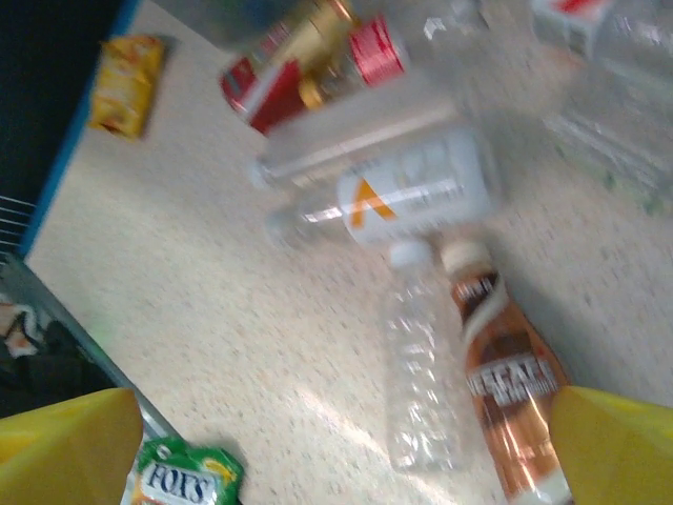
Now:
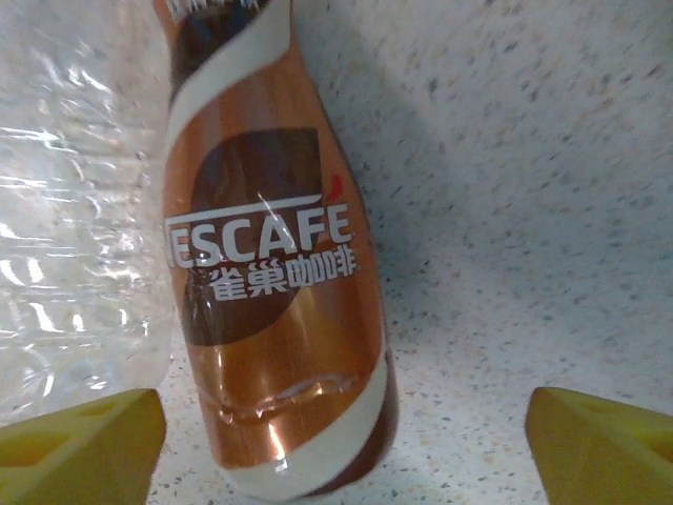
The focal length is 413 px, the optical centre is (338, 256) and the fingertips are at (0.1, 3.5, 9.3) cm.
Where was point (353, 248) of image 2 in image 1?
[555, 379]
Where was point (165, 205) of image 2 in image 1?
[467, 372]
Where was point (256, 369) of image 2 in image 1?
[518, 436]
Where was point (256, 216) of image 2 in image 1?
[508, 368]
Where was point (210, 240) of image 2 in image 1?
[491, 380]
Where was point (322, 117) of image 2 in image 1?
[529, 325]
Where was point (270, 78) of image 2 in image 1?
[503, 314]
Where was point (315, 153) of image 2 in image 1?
[528, 340]
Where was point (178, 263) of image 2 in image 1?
[478, 393]
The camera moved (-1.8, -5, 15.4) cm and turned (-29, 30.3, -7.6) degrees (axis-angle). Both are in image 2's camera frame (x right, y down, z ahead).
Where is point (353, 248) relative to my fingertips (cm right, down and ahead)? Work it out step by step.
Match in image 1: (555, 379)
Lens distortion: small
Corrected for the turn = (555, 379) rotated by (29, -30.3, 7.6) degrees = (312, 170)
Parallax in y = 170 - 248 = -78 px
Pixels from centre = 170 - 256 = -86 px
Depth = (focal length × move down - pixels from centre × move ahead) / parallax = (413 × (-5) - (-86) × 15.4) / (-78) = (-2065 - (-1324.4)) / (-78) = -740.6 / (-78) = 9.5 cm
Right of the camera = (x - centre x) × depth / focal length = (353 - 338) × 9.5 / 413 = 0.3 cm
Down from the camera = (y - centre y) × depth / focal length = (248 - 256) × 9.5 / 413 = -0.2 cm
Offset = (right, down, depth) - fingertips = (0.3, -0.2, 9.5) - (0.1, 3.5, 9.3) = (0.2, -3.7, 0.2) cm
Between the fingers? no
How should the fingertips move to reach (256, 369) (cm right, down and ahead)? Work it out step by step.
Match in image 1: (518, 436)
Lens distortion: small
Corrected for the turn = (518, 436) rotated by (29, -30.3, 7.6) degrees = (272, 214)
Parallax in y = 214 - 369 = -155 px
Pixels from centre = 214 - 256 = -42 px
Depth = (focal length × move down - pixels from centre × move ahead) / parallax = (413 × (-5) - (-42) × 15.4) / (-155) = (-2065 - (-646.8)) / (-155) = -1418.2 / (-155) = 9.1 cm
Right of the camera = (x - centre x) × depth / focal length = (256 - 338) × 9.1 / 413 = -1.8 cm
Down from the camera = (y - centre y) × depth / focal length = (369 - 256) × 9.1 / 413 = 2.5 cm
Offset = (right, down, depth) - fingertips = (-1.8, 2.5, 9.1) - (0.1, 3.5, 9.3) = (-1.9, -1.0, -0.2) cm
Between the fingers? yes
